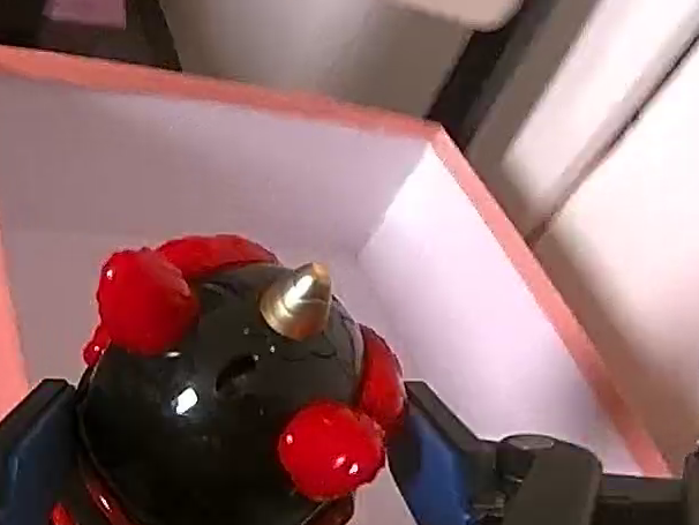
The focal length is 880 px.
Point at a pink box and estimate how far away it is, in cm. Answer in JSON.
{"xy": [61, 164], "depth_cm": 47.6}
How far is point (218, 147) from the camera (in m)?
0.516
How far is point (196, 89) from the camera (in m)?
0.488
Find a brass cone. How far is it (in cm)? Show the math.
Position in the image: (298, 299)
Edge pixels: (265, 321), (331, 288)
Apparent size = √((331 − 265)² + (321 − 288)²) = 74 px
Actual size ≈ 1.2 cm
Depth = focal length × actual size ÷ apparent size = 880 × 1.2 ÷ 74 = 14.3 cm
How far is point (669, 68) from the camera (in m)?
0.543
